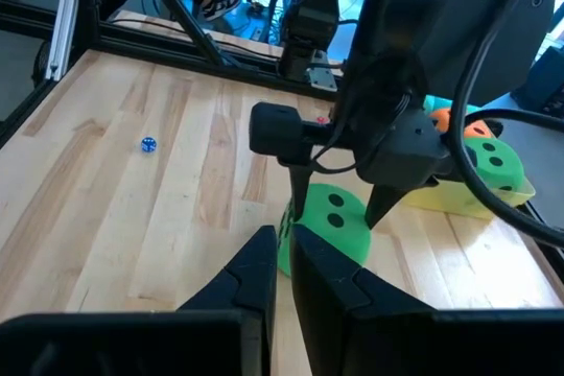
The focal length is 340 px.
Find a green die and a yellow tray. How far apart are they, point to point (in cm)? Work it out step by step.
Green die: at (499, 166), depth: about 44.0 cm
Yellow tray: at (450, 198), depth: about 46.6 cm
Offset across the image: about 6.7 cm
Depth offset = 46.6 - 44.0 = 2.6 cm
Distance = sqrt(offset across the image^2 + depth offset^2) = sqrt(6.7^2 + 2.6^2) = 7.2 cm
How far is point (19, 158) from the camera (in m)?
0.39
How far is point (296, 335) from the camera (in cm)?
31.9
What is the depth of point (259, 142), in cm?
25.5
